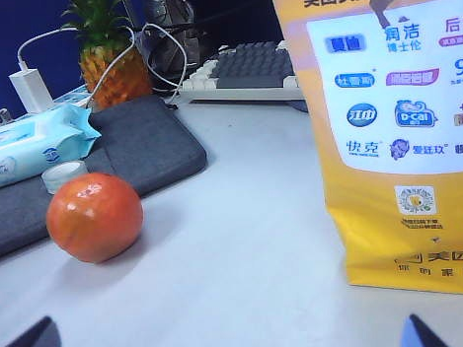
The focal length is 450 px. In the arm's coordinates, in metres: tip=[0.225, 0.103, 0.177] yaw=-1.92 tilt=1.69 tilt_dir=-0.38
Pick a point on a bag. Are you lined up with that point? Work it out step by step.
Bag: pixel (445, 110)
Going straight down, the gripper lands: below the image
Error right in the image ~ 0.086 m
Error up in the image ~ 0.129 m
Image right, in the arm's axes = (cos(yaw), sin(yaw)) = (cos(-1.92), sin(-1.92)) = (-0.342, -0.940)
Image up, in the arm's axes = (-sin(yaw), cos(yaw)) = (0.940, -0.342)
Move = error right * image right + error up * image up = 0.086 * (-0.342, -0.940) + 0.129 * (0.940, -0.342) = (0.092, -0.125) m
Goal = tip + move = (0.225, 0.103) + (0.092, -0.125) = (0.317, -0.022) m
Distance to move = sqrt(0.092**2 + (-0.125)**2) = 0.155 m
Lined up (within 0.02 m)? 0.155 >= 0.02, so no
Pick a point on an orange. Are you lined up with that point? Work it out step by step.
Orange: pixel (95, 218)
Going straight down, the gripper lands: below the image
Error right in the image ~ -0.170 m
Error up in the image ~ 0.242 m
Image right, in the arm's axes = (cos(yaw), sin(yaw)) = (cos(-1.92), sin(-1.92)) = (-0.342, -0.940)
Image up, in the arm's axes = (-sin(yaw), cos(yaw)) = (0.940, -0.342)
Move = error right * image right + error up * image up = -0.170 * (-0.342, -0.940) + 0.242 * (0.940, -0.342) = (0.286, 0.077) m
Goal = tip + move = (0.225, 0.103) + (0.286, 0.077) = (0.511, 0.180) m
Distance to move = sqrt(0.286**2 + 0.077**2) = 0.296 m
Lined up (within 0.02 m)? 0.296 >= 0.02, so no
